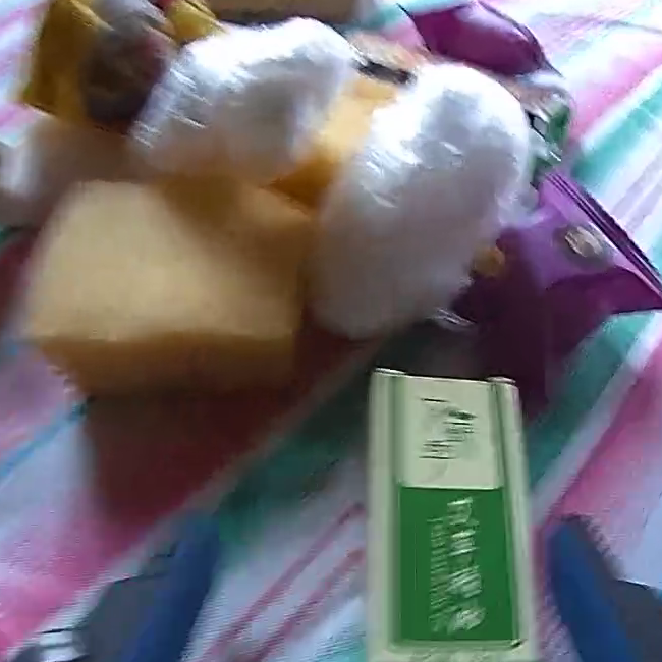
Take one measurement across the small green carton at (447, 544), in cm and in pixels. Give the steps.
Physical span: about 3.3 cm
Edge pixels: (367, 544), (531, 544)
Span in the image = 531 - 367 = 164 px
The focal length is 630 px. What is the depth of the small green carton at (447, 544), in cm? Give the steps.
Distance from the camera = focal length * physical span / span in the image = 630 * 3.3 / 164 = 12.7 cm
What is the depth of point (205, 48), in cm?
15.0
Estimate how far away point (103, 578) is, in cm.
13.4
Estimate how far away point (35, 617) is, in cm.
12.6
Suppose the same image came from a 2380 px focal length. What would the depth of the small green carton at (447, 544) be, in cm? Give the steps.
Distance from the camera = focal length * physical span / span in the image = 2380 * 3.3 / 164 = 47.9 cm
